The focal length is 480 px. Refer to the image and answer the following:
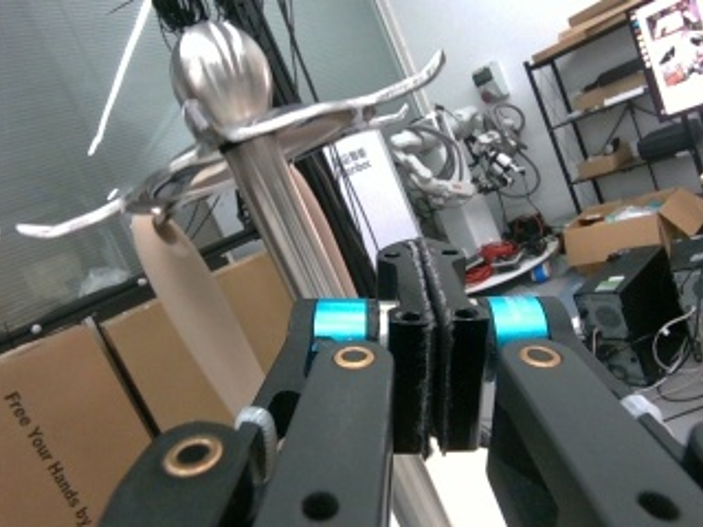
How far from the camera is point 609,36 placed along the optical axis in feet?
8.805

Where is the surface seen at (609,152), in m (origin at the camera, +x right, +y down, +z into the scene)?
(1.574, -0.676, 2.841)

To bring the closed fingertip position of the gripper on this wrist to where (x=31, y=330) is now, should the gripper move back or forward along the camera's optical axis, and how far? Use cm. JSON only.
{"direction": "forward", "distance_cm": 98.8}

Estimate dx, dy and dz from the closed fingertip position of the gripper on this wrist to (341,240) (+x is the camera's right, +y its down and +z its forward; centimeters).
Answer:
(-4.3, -8.3, 143.8)

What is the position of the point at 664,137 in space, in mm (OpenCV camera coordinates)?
(1689, -682, 2499)

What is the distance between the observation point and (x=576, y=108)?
2854mm

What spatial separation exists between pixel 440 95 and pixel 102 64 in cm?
229.6

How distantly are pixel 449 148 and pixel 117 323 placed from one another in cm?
215.9

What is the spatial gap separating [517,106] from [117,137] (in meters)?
2.545

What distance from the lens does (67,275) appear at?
8.303 ft

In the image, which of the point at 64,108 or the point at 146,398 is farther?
the point at 64,108

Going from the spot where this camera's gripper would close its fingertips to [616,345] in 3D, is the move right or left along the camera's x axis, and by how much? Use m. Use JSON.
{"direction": "right", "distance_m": 0.872}

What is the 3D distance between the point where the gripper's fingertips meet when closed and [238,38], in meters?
0.106

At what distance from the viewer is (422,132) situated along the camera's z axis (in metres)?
3.048

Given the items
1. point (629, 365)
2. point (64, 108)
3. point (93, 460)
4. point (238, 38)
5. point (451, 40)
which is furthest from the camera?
point (451, 40)

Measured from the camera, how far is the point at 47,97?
2.580 metres

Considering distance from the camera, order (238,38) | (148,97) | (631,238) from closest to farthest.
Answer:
(238,38) < (631,238) < (148,97)

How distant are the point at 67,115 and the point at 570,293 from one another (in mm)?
2877

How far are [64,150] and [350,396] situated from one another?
303.0 centimetres

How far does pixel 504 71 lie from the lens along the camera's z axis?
3.219 meters

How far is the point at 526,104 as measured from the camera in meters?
3.187

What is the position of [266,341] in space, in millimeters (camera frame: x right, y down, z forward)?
(-375, 348, 2147)

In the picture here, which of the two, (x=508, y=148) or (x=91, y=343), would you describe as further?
(x=508, y=148)

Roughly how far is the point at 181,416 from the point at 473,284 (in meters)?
1.822

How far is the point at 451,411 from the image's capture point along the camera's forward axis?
3.33 inches

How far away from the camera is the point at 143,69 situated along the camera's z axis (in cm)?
284.7

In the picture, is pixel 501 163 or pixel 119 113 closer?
pixel 119 113
